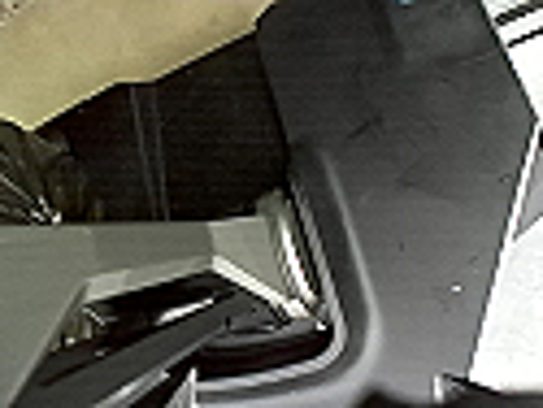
Question: the depth at point (314, 353)?
(a) 365 mm (b) 234 mm
Answer: (a) 365 mm

Question: the depth at point (419, 358)?
(a) 359 mm (b) 768 mm
Answer: (a) 359 mm

Question: the depth at point (158, 188)?
(a) 2270 mm (b) 1058 mm (c) 493 mm
Answer: (c) 493 mm

